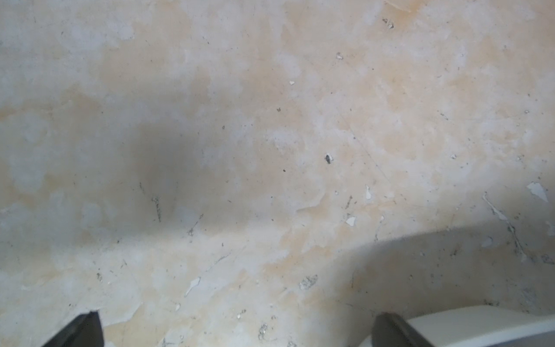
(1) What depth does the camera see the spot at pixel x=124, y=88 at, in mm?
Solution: approximately 202 mm
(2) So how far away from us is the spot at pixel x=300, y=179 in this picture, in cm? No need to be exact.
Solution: approximately 22 cm
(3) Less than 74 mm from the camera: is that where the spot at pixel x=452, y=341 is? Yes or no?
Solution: no
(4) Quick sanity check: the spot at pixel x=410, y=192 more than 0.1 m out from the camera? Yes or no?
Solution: yes
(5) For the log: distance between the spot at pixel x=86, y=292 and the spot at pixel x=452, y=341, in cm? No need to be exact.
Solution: approximately 22 cm
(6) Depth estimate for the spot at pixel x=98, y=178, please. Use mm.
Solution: approximately 190 mm
